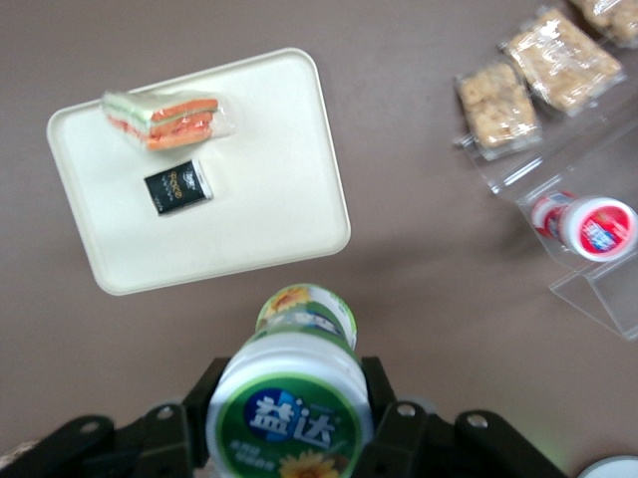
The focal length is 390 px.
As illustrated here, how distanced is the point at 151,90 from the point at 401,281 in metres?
0.43

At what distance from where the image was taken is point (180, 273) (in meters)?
0.56

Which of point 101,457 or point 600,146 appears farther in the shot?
point 600,146

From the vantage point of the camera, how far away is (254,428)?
0.12 meters

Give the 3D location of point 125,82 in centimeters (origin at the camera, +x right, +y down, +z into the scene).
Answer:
(-26.7, -21.3, 51.3)

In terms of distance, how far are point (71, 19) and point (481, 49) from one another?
53.2cm

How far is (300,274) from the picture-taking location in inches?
21.39

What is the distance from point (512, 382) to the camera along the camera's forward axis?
0.55 m

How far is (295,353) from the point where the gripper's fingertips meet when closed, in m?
0.04

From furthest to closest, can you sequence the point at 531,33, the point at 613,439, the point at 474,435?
the point at 613,439
the point at 531,33
the point at 474,435

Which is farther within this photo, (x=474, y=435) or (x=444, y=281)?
(x=444, y=281)

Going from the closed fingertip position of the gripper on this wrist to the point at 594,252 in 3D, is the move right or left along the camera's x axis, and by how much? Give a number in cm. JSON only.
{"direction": "right", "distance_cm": 24.9}

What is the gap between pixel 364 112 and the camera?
1.621 feet

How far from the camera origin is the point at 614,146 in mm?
473

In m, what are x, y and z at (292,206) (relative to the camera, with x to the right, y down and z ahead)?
(-0.042, -0.045, 0.523)

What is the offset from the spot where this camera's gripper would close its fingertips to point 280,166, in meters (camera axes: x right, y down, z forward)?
(-0.048, -0.151, 0.360)

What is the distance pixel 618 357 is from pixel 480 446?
587 mm

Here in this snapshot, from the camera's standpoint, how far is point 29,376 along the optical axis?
0.62 m

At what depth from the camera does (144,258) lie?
55.8cm

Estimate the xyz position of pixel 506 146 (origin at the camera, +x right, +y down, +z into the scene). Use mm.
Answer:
(210, -106, 437)

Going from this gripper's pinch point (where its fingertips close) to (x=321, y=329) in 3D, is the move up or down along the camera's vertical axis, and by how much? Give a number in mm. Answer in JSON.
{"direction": "up", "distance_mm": 21}

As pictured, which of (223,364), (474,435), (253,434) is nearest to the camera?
(474,435)

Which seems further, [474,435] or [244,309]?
[244,309]

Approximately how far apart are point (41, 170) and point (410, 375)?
611 millimetres

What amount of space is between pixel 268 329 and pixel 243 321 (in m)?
0.45

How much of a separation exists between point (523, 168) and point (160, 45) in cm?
49.8

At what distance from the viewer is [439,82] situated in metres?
0.48
